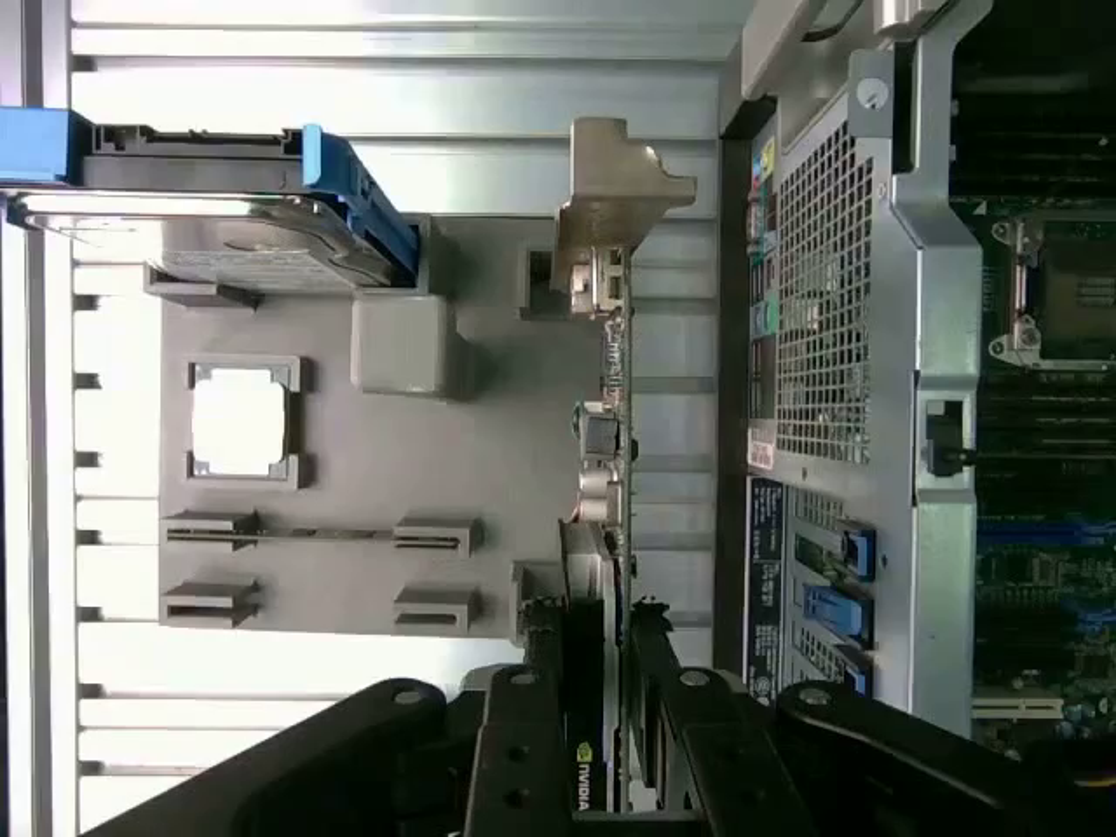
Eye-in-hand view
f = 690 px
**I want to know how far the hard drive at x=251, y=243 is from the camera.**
22.5 centimetres.

